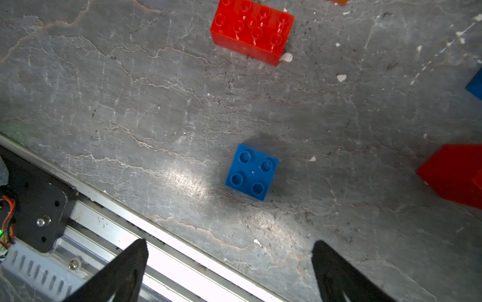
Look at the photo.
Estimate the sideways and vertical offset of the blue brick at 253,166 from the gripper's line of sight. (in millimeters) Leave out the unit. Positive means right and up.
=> 14, 24
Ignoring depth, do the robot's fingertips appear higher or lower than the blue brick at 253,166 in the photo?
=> lower
